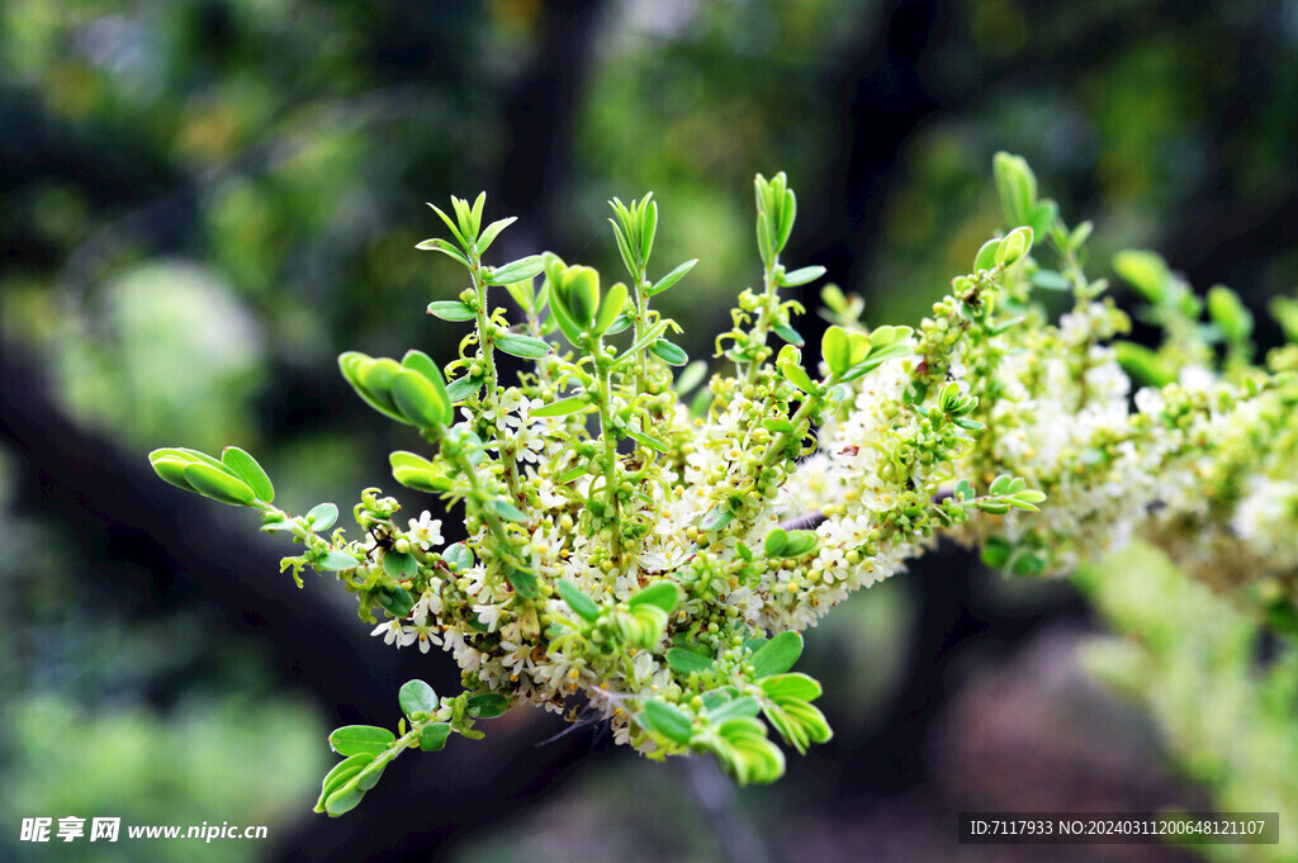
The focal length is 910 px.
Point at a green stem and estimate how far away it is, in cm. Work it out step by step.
Pixel: (610, 454)
Endpoints: (600, 340), (617, 567)
Span in pixels = √((617 − 600)² + (567 − 340)²) = 228 px
Physical span ≈ 3.4 cm
Depth = focal length × physical span / span in pixels = 910 × 3.4 / 228 = 13.6 cm
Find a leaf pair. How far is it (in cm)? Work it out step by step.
Pixel: (214, 475)
Endpoints: (150, 459), (274, 489)
Span in pixels = √((274 − 150)² + (489 − 459)²) = 128 px
Physical span ≈ 1.9 cm
Depth = focal length × physical span / span in pixels = 910 × 1.9 / 128 = 13.5 cm
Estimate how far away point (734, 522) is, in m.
0.149
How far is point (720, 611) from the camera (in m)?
0.148
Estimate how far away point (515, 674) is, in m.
0.142
